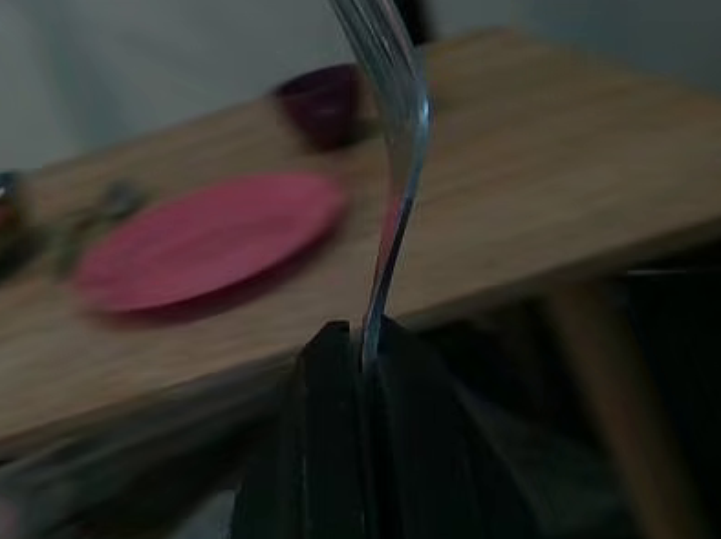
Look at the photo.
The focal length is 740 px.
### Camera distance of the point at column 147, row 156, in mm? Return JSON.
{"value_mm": 793}

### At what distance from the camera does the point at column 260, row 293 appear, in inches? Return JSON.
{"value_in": 17.5}

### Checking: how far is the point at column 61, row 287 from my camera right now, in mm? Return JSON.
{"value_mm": 544}

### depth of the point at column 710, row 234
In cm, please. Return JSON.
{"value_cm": 39.5}

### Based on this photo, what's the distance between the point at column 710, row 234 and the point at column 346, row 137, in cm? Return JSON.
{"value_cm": 33.2}

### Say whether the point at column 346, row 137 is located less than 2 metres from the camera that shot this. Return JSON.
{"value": true}

